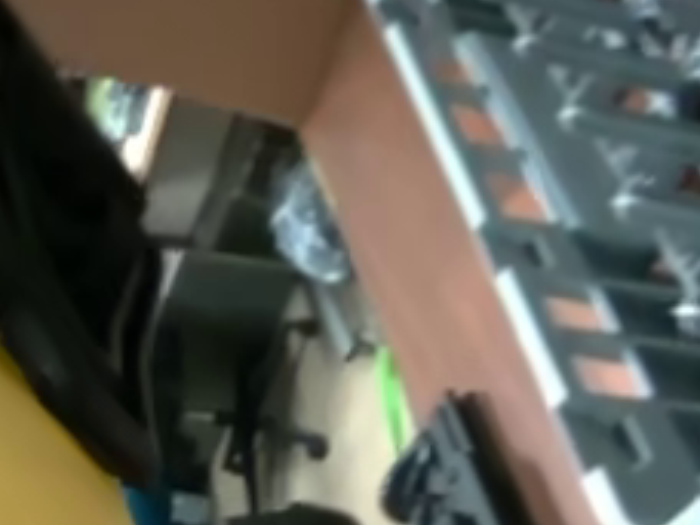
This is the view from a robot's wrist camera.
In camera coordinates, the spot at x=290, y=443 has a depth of 276.4 cm.
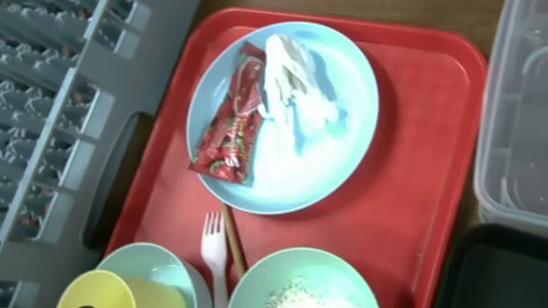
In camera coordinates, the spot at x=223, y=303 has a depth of 36.8 cm.
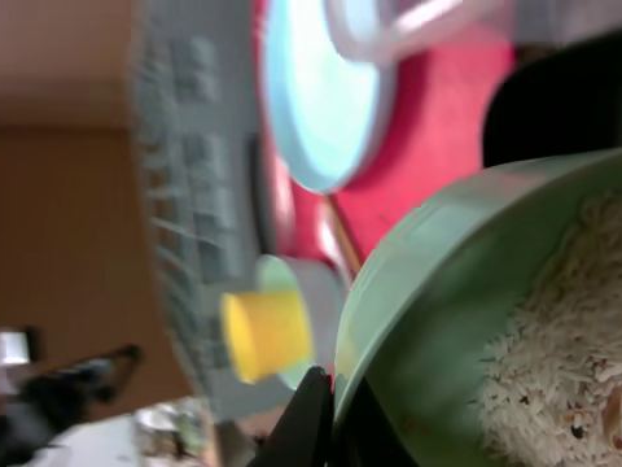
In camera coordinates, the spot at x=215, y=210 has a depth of 44.7 cm.
